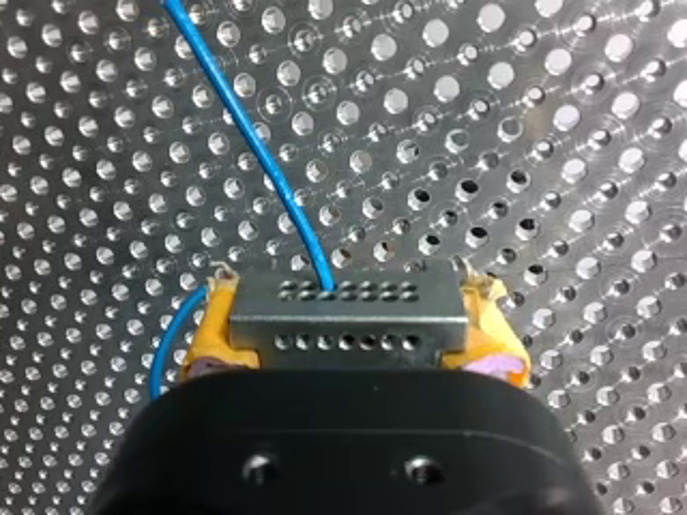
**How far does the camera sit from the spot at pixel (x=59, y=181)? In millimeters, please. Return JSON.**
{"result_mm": 310}

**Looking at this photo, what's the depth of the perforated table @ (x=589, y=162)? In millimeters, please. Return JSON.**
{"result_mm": 241}

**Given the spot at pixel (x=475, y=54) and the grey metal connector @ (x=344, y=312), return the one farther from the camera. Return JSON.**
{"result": "spot at pixel (x=475, y=54)"}

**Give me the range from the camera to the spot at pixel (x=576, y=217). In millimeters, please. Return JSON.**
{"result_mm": 252}

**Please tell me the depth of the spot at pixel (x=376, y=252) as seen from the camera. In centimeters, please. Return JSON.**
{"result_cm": 28.0}

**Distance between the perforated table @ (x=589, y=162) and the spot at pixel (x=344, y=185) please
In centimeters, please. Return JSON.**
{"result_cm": 9.7}

